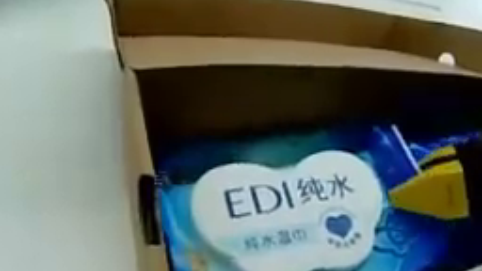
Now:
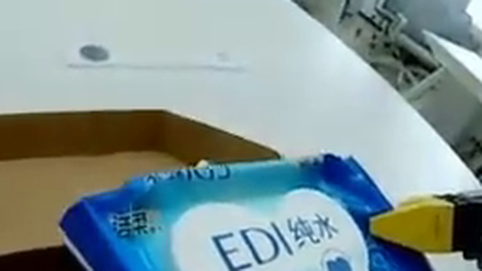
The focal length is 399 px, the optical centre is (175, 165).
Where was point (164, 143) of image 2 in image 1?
[401, 44]
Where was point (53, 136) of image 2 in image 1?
[313, 23]
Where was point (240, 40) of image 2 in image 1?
out of view
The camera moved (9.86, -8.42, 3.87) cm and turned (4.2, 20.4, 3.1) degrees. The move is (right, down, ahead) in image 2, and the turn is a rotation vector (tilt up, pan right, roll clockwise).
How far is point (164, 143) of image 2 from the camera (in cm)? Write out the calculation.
Same point in image 1: (401, 44)
Lens distortion: too large to triangulate
Estimated depth ≈ 37.6 cm
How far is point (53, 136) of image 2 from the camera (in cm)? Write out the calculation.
Same point in image 1: (313, 23)
Lens distortion: too large to triangulate
Estimated depth ≈ 32.8 cm
